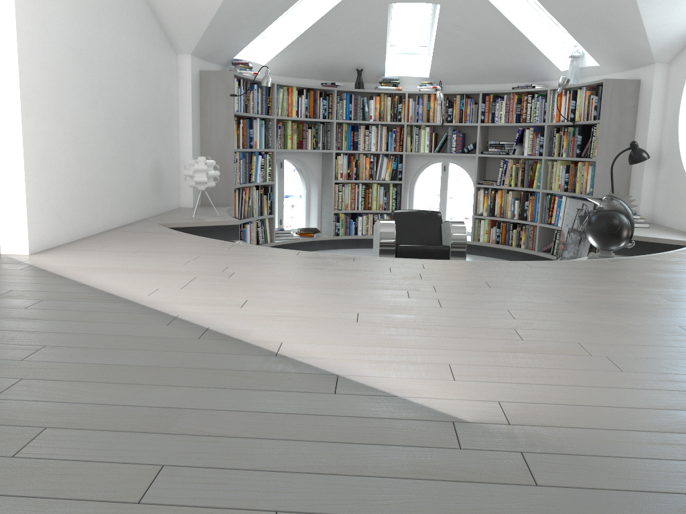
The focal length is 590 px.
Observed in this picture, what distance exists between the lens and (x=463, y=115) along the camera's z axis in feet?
24.6

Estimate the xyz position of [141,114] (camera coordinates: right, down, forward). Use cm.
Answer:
(-165, -103, 486)

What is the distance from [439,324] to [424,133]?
18.9 feet

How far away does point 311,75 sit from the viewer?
7.53 meters

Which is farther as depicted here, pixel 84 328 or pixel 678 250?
pixel 678 250

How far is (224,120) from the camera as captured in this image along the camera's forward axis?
19.8 feet

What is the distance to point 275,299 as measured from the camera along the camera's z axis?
8.29ft

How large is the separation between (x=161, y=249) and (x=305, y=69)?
14.4ft

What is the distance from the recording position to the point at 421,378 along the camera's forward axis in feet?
5.60

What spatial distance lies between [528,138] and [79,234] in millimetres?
5160

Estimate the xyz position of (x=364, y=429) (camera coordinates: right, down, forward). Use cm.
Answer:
(5, 45, 139)

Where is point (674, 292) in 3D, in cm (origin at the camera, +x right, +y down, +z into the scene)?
(159, 26, 284)

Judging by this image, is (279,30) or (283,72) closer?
(279,30)

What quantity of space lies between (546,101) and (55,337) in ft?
20.0

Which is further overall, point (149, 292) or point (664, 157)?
point (664, 157)

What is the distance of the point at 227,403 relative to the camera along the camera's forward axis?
151 cm

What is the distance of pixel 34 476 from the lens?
45.8 inches

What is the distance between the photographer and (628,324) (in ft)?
7.52

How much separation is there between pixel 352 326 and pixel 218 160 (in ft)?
14.0

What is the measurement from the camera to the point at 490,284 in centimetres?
292

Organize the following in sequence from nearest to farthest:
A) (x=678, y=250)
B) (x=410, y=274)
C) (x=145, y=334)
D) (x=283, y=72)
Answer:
(x=145, y=334)
(x=410, y=274)
(x=678, y=250)
(x=283, y=72)

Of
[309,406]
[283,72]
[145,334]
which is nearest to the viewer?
[309,406]

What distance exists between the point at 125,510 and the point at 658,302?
2.40 m
